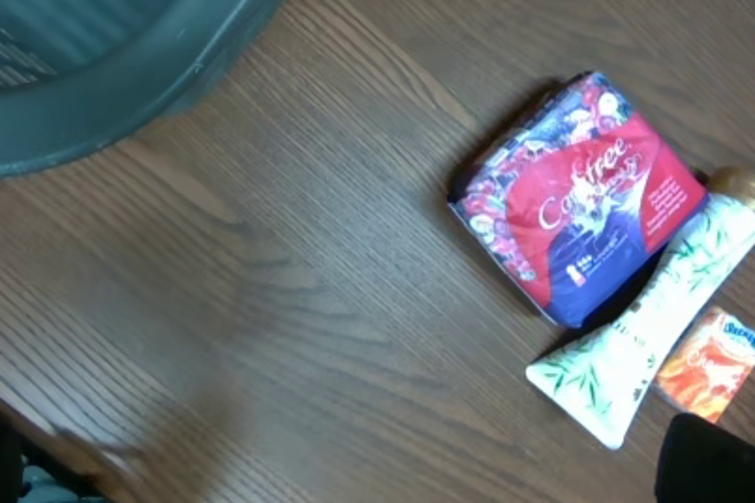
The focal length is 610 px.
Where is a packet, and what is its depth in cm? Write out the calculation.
Position in the image: (579, 194)
Endpoints: (503, 267), (650, 128)
Span in pixels = √((650 − 503)² + (267 − 128)²) = 202 px
Actual span ≈ 13.2 cm
Depth = focal length × actual span ÷ span in pixels = 610 × 13.2 ÷ 202 = 39.9 cm
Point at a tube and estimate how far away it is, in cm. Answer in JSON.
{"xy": [596, 374], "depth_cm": 40.4}
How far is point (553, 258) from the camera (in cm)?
37.8
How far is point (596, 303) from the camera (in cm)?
39.1
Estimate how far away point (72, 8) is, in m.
0.397
